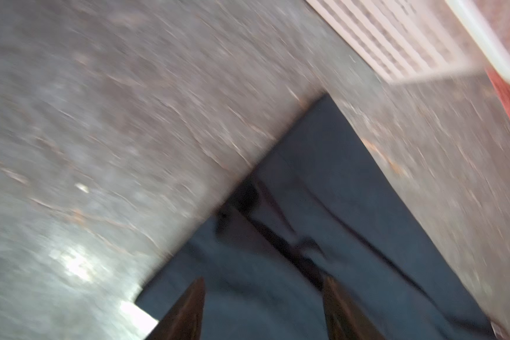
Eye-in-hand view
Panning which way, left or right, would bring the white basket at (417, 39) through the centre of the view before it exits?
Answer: right
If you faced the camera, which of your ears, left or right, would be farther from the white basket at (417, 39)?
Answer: right
